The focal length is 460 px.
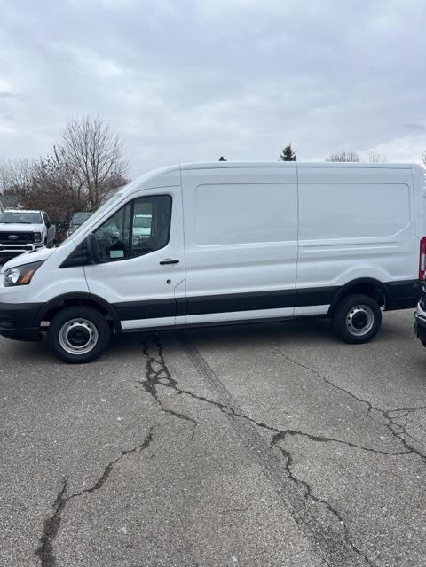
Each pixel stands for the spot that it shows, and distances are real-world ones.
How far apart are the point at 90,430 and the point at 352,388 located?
2.71 metres

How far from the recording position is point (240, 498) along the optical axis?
9.82ft

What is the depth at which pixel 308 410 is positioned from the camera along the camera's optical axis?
4320mm

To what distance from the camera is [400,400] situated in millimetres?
4586

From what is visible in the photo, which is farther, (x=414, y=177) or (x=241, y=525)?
(x=414, y=177)

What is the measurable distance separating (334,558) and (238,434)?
146 cm

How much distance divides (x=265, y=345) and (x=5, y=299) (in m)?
3.40

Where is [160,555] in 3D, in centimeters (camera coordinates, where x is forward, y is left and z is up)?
(250, 29, -149)

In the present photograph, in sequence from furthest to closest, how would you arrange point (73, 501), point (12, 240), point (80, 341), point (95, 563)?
point (12, 240) → point (80, 341) → point (73, 501) → point (95, 563)

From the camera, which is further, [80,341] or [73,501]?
[80,341]

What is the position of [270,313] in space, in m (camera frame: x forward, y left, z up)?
(6.10, -0.76, -0.40)

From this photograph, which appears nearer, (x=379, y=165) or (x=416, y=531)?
(x=416, y=531)

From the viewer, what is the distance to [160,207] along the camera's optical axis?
561 cm

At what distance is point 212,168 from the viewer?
5734 millimetres

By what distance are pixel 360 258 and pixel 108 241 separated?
11.0 feet

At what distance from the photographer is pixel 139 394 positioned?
4.70m

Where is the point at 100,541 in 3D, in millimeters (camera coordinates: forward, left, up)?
(2602, 637, -1467)

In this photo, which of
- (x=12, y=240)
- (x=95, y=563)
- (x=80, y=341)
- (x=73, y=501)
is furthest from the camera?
(x=12, y=240)

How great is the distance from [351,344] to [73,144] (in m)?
27.5

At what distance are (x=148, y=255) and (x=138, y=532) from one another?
3427 mm

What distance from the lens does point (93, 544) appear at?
2.58 metres

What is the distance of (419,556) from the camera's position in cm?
249

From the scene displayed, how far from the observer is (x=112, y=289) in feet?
18.1
